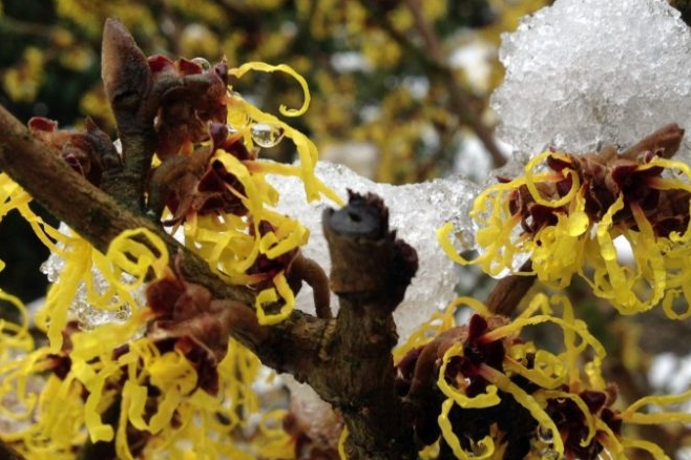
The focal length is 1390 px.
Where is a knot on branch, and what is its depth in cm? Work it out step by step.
Location: (367, 252)
Edge pixels: (348, 192), (392, 309)
Span in the image = sqrt((392 - 348)^2 + (309 - 192)^2) = 125 px
True span: about 1.3 cm
Depth = focal length * true span / span in the image = 1390 * 1.3 / 125 = 14.5 cm
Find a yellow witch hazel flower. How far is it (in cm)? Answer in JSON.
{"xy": [540, 416], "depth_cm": 15.7}
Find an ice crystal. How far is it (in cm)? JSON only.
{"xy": [641, 93], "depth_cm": 16.9}
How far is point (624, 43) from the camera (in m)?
0.171
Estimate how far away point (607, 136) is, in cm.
17.0
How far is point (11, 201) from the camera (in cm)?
15.6
